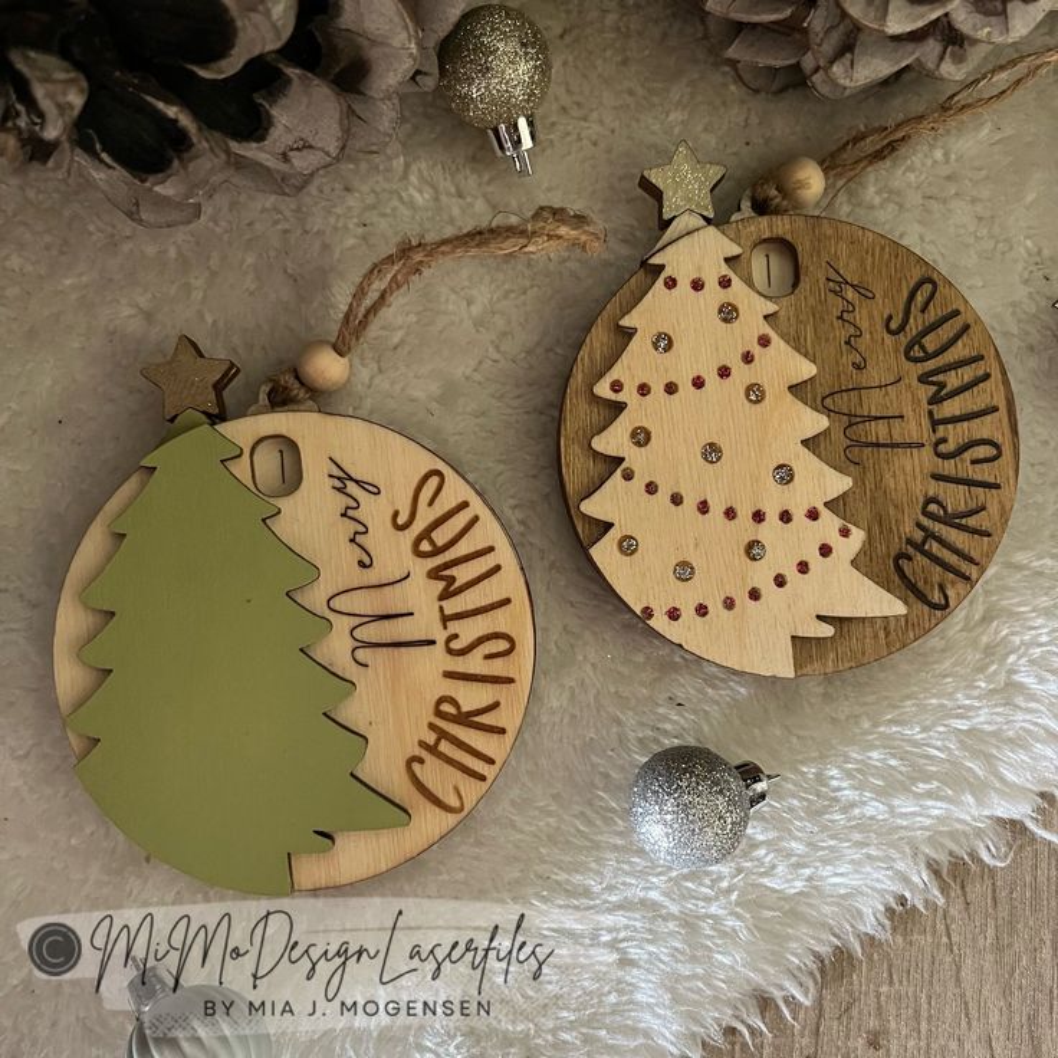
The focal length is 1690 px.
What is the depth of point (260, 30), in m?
0.30
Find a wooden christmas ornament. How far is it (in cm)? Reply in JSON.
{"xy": [296, 621], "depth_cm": 34.5}
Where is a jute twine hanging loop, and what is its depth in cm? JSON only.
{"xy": [424, 258], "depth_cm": 35.8}
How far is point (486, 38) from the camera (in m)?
0.35
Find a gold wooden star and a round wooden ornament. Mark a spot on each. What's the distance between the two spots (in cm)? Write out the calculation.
Gold wooden star: pixel (191, 380), depth ≈ 34.9 cm
Round wooden ornament: pixel (788, 443), depth ≈ 36.0 cm
Gap in the image plane ≈ 12.6 cm
Depth gap = 36.0 − 34.9 = 1.1 cm
Distance = √(gap in the image plane² + depth gap²) = √(12.6² + 1.1²) = 12.6 cm
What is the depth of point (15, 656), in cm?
35.7
